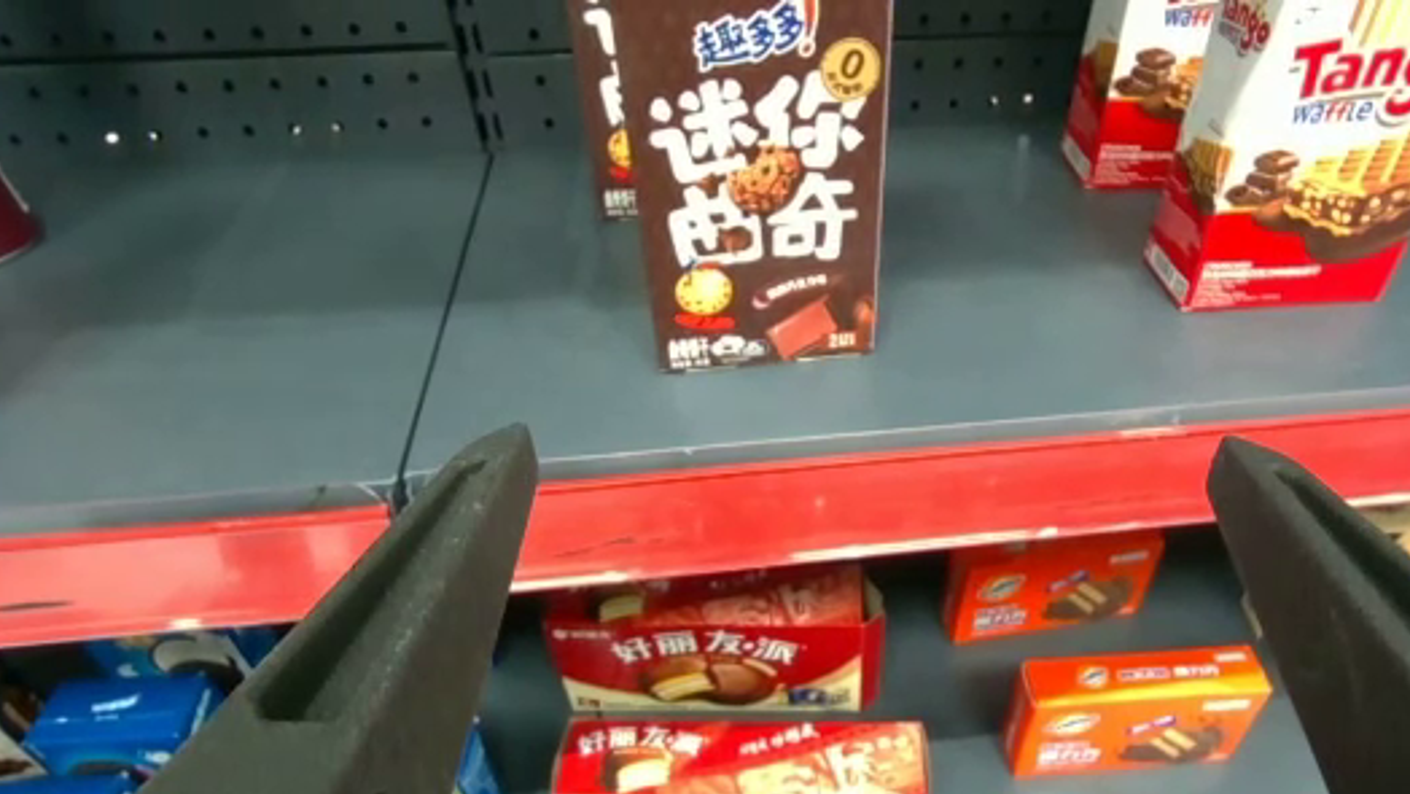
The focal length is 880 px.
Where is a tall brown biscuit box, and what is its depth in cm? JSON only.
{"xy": [752, 71], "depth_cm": 28.7}
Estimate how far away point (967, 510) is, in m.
0.362
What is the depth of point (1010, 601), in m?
0.755
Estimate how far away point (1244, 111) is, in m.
0.362
